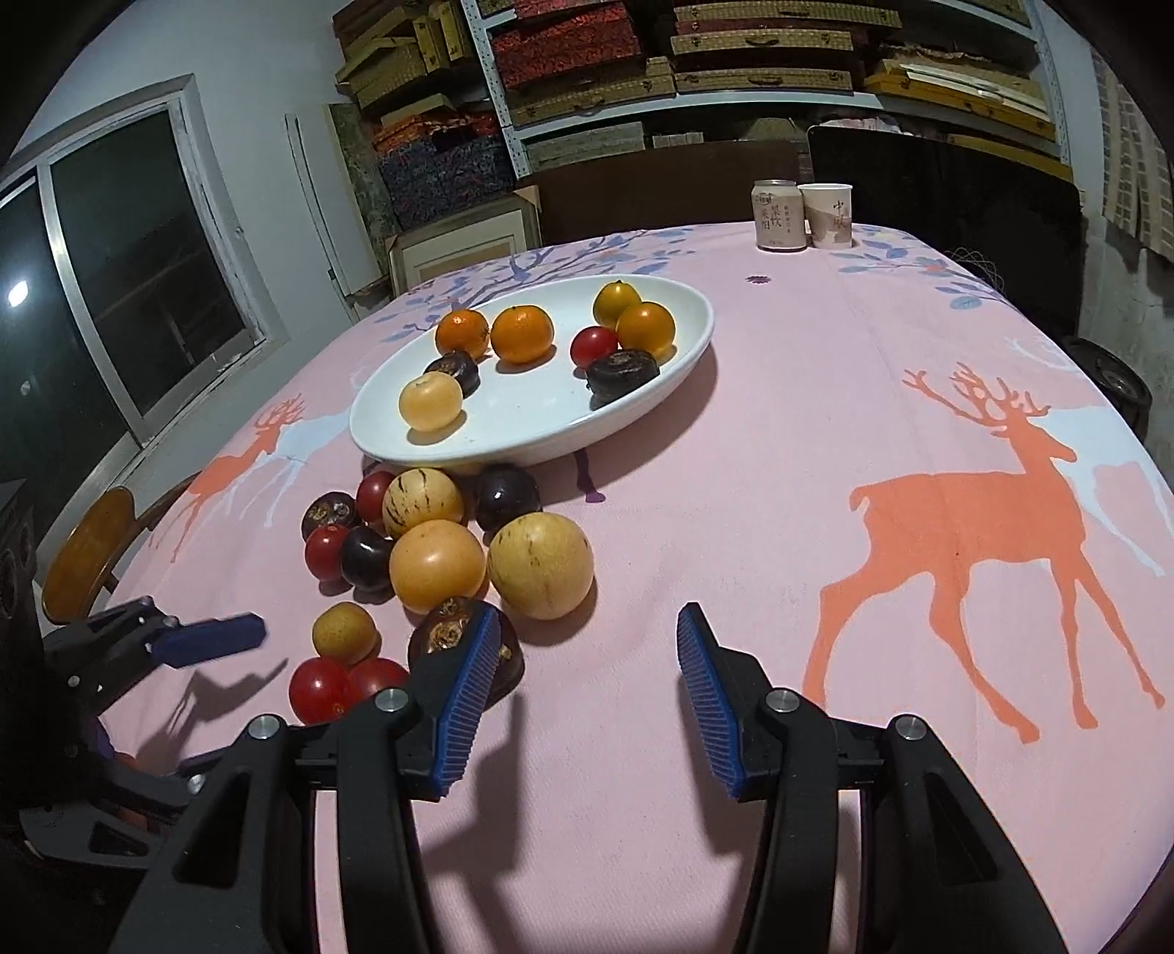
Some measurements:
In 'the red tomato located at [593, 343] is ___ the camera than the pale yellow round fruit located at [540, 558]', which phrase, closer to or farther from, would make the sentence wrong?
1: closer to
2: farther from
1: closer to

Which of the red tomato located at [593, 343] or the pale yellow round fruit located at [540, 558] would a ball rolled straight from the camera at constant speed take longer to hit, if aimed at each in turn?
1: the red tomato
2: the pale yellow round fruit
1: the red tomato

